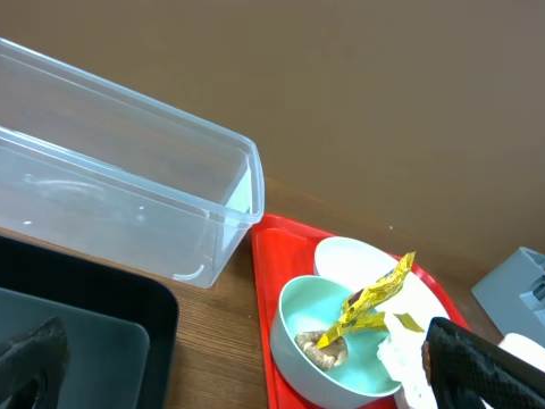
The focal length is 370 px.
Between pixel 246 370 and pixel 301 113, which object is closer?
pixel 246 370

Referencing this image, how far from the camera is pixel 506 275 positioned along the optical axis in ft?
1.899

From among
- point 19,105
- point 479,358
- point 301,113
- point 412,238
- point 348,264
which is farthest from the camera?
point 412,238

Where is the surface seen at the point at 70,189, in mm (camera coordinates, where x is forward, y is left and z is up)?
(272, 154, 12)

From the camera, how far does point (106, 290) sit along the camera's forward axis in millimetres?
264

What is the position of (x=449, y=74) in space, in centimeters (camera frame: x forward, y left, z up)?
(57.2, -26.7, 19.7)

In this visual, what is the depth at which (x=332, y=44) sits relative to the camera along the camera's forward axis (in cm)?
54.2

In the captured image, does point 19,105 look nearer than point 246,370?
No

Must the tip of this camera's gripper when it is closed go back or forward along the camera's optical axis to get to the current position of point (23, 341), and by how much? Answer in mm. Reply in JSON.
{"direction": "back", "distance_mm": 21}

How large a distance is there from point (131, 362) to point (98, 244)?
0.109 metres

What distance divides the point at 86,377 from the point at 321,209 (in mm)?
453

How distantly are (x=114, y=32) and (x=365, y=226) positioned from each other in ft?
1.633

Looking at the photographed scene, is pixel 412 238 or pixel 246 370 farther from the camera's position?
pixel 412 238

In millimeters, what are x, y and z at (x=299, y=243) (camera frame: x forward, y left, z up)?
(491, -34, -52)

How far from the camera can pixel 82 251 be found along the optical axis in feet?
1.040

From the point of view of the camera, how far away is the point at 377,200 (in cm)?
67.8

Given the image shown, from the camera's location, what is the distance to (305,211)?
0.590 meters

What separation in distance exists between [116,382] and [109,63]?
0.467m

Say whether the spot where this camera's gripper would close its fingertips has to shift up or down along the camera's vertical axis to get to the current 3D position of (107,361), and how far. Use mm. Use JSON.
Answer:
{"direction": "down", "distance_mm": 74}

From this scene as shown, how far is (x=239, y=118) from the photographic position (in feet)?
1.934

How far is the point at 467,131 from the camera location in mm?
620

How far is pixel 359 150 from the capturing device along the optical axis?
628 mm

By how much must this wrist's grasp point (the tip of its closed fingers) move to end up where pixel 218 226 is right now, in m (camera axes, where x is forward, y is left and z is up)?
(0.205, 0.038, 0.016)

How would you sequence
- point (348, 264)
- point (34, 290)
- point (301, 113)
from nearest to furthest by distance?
1. point (34, 290)
2. point (348, 264)
3. point (301, 113)

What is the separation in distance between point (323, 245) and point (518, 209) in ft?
1.489

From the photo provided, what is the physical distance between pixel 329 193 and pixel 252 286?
0.325 m

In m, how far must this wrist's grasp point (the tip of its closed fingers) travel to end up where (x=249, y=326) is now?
0.253
